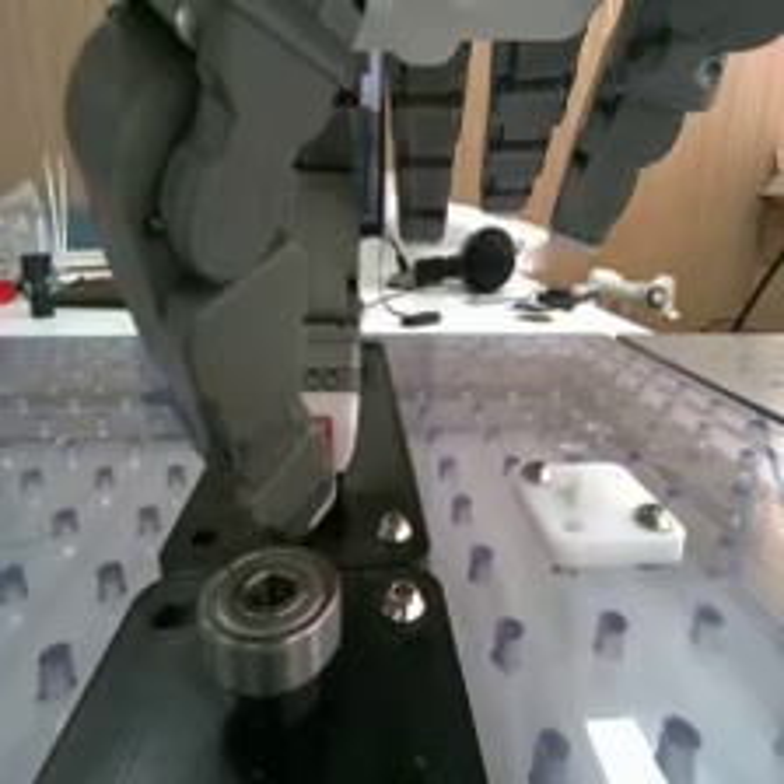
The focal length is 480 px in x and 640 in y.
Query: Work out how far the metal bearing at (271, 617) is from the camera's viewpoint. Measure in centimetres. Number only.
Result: 8
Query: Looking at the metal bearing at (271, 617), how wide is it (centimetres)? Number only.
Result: 2
